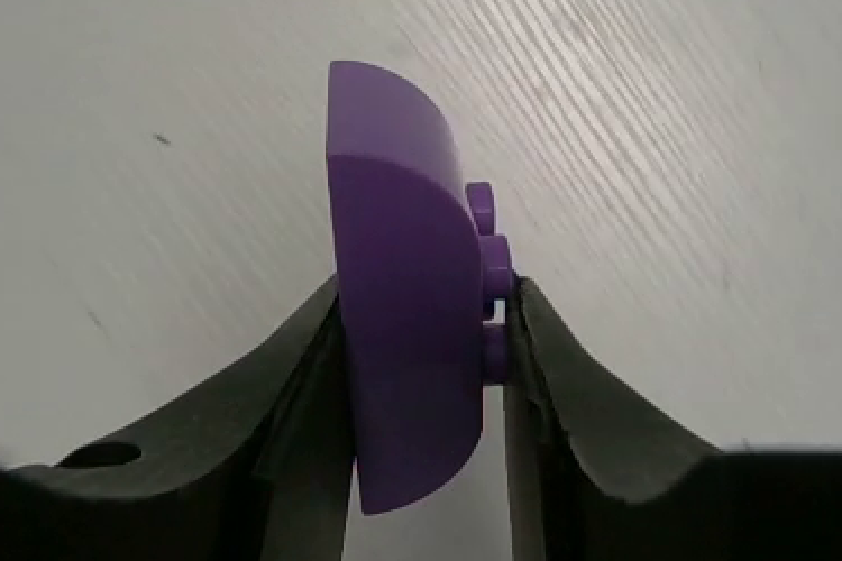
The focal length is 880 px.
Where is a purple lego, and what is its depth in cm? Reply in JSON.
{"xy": [423, 259], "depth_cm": 11.5}
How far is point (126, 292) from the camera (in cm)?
28.0
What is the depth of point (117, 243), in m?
0.28
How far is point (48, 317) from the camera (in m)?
0.28
